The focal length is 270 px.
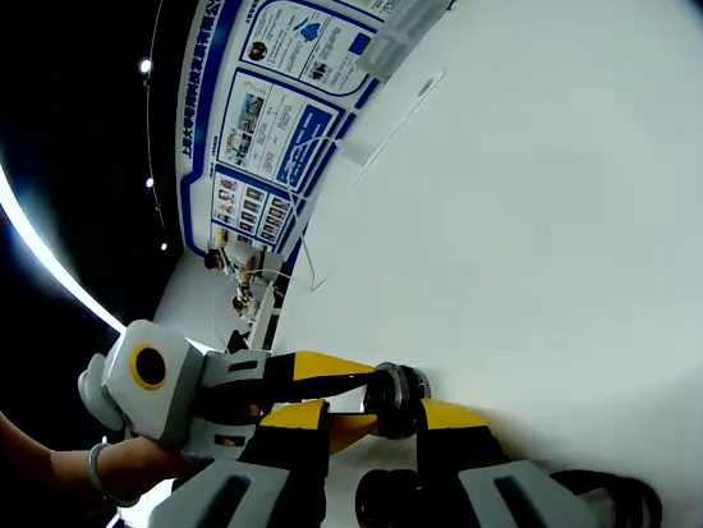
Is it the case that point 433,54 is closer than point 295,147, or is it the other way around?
point 433,54

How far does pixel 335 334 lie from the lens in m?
0.287

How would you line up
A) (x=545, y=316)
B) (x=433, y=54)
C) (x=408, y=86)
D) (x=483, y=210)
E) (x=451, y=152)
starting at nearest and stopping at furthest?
(x=545, y=316), (x=483, y=210), (x=451, y=152), (x=433, y=54), (x=408, y=86)

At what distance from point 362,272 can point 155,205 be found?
4.002 meters

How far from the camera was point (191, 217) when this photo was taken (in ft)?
11.301

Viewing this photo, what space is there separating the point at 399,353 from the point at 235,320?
433.4 centimetres

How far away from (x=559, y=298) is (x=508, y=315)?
0.025 m

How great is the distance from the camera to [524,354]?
8.3 cm

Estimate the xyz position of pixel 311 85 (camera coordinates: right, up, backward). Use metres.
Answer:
(-0.349, 1.432, -1.807)

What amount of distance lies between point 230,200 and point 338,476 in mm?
3390

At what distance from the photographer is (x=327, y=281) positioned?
0.403 meters

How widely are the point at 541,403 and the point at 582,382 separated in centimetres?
1.7

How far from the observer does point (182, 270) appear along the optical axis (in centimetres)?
397.9

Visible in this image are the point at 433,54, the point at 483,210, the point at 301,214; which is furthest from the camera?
the point at 301,214

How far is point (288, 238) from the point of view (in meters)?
3.510

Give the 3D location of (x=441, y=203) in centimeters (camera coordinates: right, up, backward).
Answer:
(6.5, 4.5, -18.7)

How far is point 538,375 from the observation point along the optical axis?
0.074 meters

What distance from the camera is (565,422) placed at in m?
0.055

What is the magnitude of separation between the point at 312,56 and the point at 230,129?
1.101m

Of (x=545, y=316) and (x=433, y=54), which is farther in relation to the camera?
(x=433, y=54)

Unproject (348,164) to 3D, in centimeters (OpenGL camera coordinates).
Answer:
(-1.1, 26.3, -68.0)

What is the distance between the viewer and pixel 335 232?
495 millimetres

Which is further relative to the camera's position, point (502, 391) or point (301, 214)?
point (301, 214)
